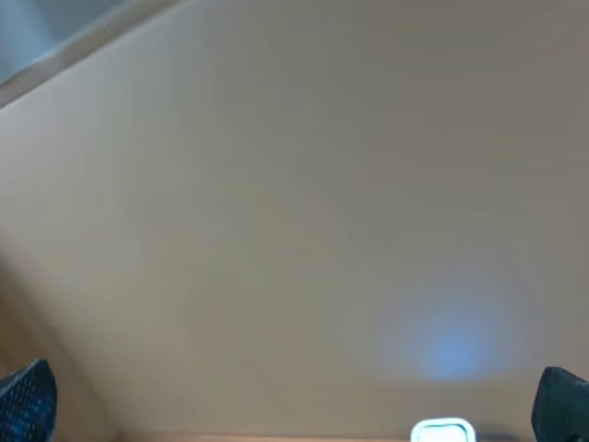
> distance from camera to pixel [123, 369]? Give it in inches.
Somewhere near 42.1 in.
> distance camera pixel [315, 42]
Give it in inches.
Close to 22.7 in.
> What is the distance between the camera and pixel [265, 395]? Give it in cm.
About 92.2 cm from the camera.
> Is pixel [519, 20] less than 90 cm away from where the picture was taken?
Yes.
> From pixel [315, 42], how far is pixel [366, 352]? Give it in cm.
~46.9 cm
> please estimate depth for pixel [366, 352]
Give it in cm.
Its depth is about 77.7 cm.
